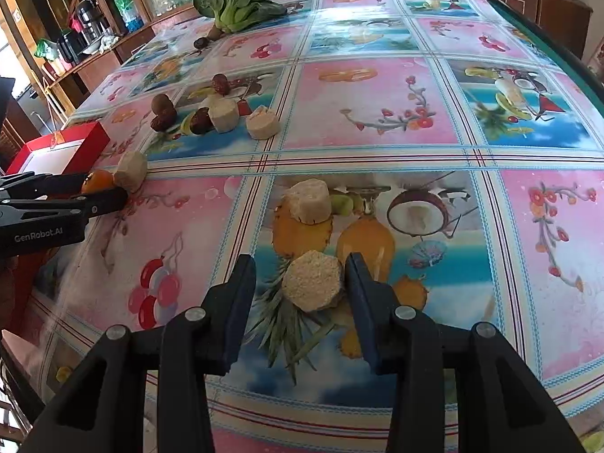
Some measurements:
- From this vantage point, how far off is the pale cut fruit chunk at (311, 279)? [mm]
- Roughly 107 millimetres
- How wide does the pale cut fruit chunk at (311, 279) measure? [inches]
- Roughly 0.9 inches
